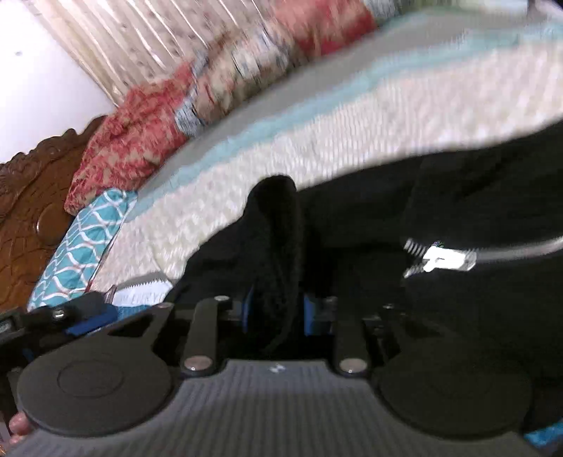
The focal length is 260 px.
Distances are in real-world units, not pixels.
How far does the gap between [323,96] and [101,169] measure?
895 mm

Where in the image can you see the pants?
[457,197]

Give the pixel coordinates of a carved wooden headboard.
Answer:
(25, 197)

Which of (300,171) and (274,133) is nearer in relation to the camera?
(300,171)

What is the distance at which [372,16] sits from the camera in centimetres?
45.9

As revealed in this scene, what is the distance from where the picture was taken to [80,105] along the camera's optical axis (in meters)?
1.05

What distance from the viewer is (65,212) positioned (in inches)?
33.61

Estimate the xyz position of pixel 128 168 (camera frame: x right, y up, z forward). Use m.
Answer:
(-0.523, 0.207, 0.826)

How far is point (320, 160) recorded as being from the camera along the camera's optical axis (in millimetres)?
290

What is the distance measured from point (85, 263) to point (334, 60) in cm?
85.3

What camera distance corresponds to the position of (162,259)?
0.37m

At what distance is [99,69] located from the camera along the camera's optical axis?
1.15m

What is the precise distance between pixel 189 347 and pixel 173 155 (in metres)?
0.81

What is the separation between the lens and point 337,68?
45.8 centimetres

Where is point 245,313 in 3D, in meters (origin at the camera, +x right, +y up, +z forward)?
(-0.011, -0.032, 0.091)

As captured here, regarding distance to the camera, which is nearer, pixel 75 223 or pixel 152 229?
pixel 152 229

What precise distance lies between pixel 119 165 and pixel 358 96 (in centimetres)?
86.1

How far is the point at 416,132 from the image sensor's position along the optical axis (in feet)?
0.70

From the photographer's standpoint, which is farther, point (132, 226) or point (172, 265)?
point (132, 226)
